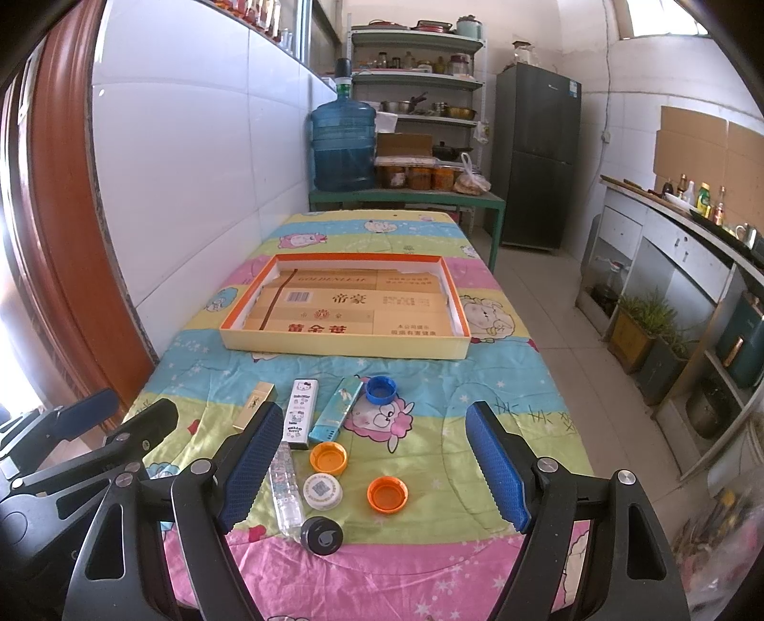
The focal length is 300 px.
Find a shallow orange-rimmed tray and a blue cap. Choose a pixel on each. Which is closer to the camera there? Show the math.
Shallow orange-rimmed tray: pixel (344, 345), depth ~ 32.5 cm
Blue cap: pixel (381, 390), depth ~ 29.5 cm
Depths: 29.5 < 32.5
Answer: blue cap
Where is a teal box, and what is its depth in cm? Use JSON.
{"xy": [337, 409], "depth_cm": 26.7}
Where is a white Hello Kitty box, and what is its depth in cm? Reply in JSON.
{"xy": [301, 413], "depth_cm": 26.1}
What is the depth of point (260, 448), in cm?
9.0
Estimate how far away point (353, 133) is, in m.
0.984
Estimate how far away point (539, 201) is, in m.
1.818
